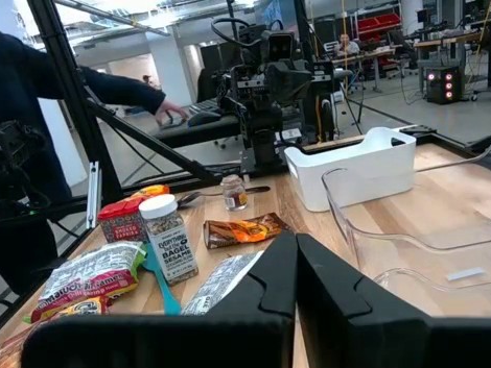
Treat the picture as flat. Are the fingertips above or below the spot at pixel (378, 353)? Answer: above
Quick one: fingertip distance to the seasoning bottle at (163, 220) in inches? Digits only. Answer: 12.9
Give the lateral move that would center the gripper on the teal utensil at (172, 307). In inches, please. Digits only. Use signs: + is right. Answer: -4.6
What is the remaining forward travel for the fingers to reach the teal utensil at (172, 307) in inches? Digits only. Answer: 8.7
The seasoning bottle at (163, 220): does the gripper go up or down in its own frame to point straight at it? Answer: down
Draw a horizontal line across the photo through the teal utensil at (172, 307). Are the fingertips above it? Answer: yes
